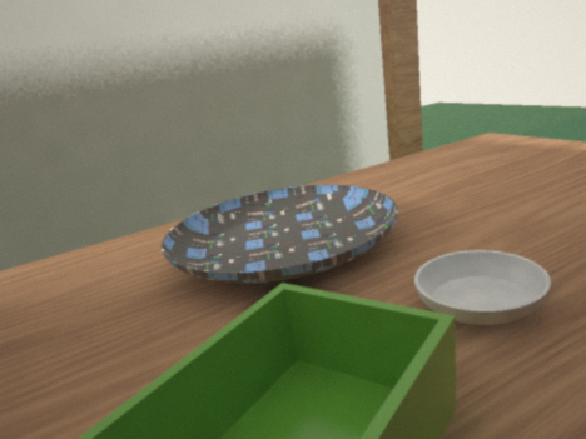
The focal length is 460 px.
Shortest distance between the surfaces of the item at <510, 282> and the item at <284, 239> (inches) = 2
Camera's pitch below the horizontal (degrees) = 19
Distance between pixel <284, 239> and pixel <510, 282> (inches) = 9
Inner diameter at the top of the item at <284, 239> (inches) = 9
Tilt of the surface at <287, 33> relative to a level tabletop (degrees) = 90
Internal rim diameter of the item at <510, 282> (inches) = 3
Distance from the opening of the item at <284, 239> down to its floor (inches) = 1
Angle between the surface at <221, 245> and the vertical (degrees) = 90
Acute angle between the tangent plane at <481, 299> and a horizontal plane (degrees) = 0
